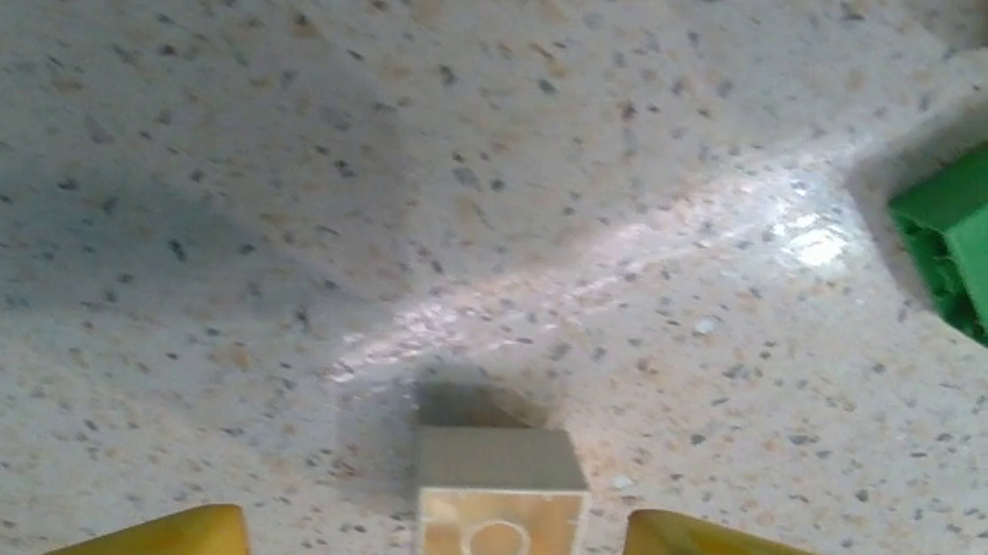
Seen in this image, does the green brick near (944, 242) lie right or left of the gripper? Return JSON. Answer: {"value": "right"}
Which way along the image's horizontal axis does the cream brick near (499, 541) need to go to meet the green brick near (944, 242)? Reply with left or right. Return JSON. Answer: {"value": "right"}
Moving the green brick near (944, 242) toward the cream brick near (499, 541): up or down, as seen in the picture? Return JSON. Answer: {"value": "down"}
